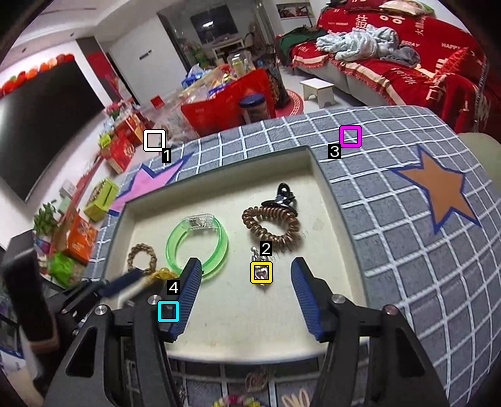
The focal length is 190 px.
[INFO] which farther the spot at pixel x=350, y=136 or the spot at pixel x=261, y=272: spot at pixel x=350, y=136
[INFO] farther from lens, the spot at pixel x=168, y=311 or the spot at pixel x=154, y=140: spot at pixel x=154, y=140
